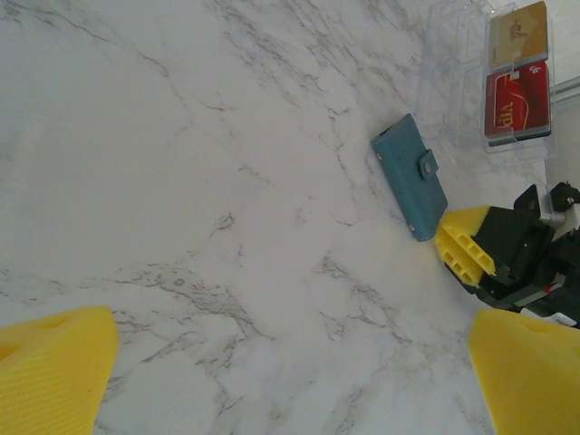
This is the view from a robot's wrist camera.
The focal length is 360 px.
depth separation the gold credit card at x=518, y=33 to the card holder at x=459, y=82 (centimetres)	6
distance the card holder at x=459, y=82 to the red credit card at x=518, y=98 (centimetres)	12
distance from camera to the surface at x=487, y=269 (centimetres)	30
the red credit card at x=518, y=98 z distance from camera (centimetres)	36
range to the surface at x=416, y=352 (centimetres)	31
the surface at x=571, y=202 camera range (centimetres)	32
